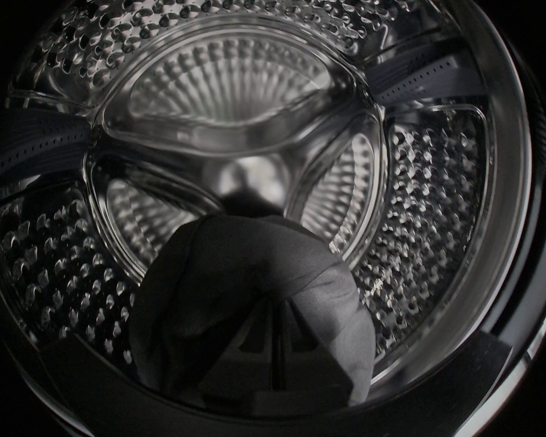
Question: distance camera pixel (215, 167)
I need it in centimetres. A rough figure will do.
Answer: 15 cm

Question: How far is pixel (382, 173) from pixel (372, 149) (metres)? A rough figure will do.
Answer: 0.05 m

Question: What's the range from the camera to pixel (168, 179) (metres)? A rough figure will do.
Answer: 0.15 m

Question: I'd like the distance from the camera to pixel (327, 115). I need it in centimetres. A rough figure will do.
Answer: 16 cm

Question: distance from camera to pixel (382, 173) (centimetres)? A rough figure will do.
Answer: 23 cm

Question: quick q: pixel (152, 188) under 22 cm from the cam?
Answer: yes

